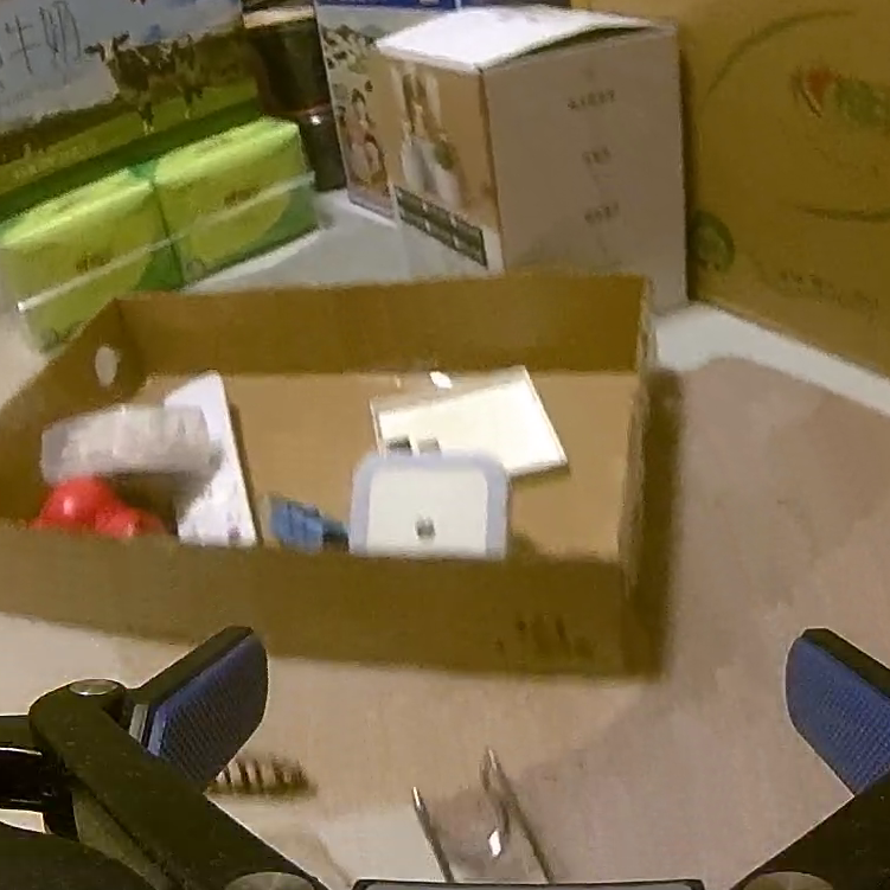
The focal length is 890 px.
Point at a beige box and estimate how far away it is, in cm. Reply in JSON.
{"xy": [526, 128], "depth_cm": 43.0}
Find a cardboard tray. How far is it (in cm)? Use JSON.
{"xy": [302, 358], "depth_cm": 51.4}
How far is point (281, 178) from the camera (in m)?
0.676
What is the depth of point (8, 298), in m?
0.582
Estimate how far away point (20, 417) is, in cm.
42.5
